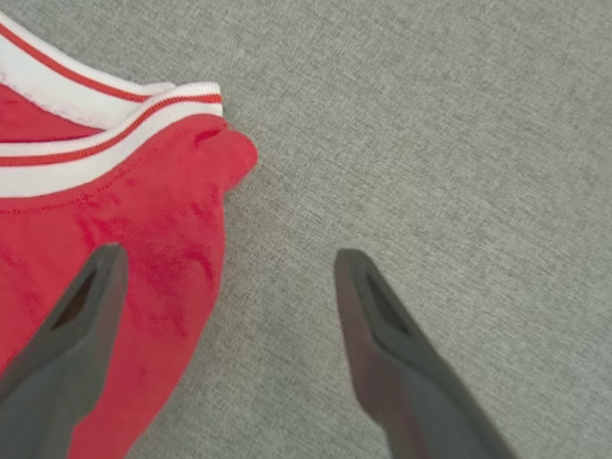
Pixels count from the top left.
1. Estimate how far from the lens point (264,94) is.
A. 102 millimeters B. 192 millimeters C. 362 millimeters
B. 192 millimeters
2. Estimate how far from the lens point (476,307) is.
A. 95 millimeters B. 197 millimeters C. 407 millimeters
B. 197 millimeters
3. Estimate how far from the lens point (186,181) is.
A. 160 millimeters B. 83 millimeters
A. 160 millimeters
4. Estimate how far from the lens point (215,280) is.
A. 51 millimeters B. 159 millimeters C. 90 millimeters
B. 159 millimeters
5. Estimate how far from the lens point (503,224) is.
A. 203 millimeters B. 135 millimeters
A. 203 millimeters
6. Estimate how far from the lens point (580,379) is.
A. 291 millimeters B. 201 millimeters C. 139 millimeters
B. 201 millimeters
